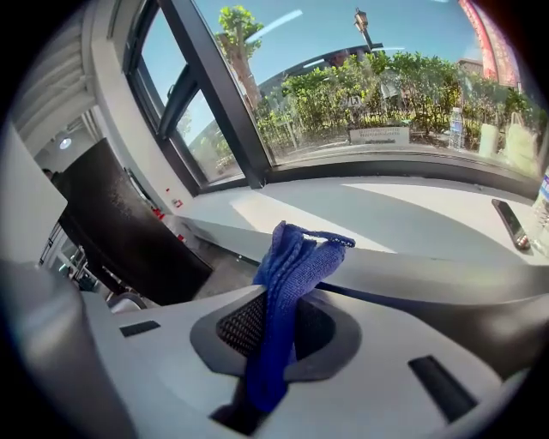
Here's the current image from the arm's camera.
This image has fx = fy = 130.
Input: Can you see whether point (292, 305) or point (296, 153) is farther from the camera?
Output: Point (296, 153)
Input: Can you see whether point (266, 242) or point (220, 237) is farther from the camera?
Output: Point (220, 237)
Input: Can you see whether point (159, 230) or point (371, 251) is farther from the camera?
Output: Point (159, 230)
Input: Could you work out the distance between point (325, 203) and point (220, 237)?
Output: 579 mm
Input: Estimate the camera's range to point (325, 203).
Output: 357 mm
Input: How far would I have to move to get from point (159, 230) to point (296, 153) in a straight line?
Output: 835 mm
Input: Q: distance between point (292, 305) and point (266, 242)?
Output: 332 mm
